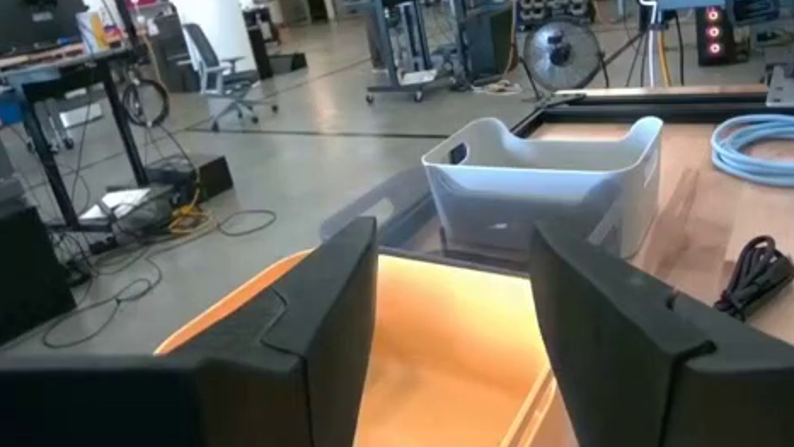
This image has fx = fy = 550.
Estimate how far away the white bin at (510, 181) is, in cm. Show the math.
Physical size ≈ 19.9 cm
Edge pixels: (431, 187), (656, 187)
Size in the image = 656 - 431 = 225 px
Depth = focal length × physical size / size in the image = 550 × 19.9 / 225 = 48.6 cm
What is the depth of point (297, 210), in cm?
268.2
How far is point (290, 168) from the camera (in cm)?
327.7
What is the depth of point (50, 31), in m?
2.30
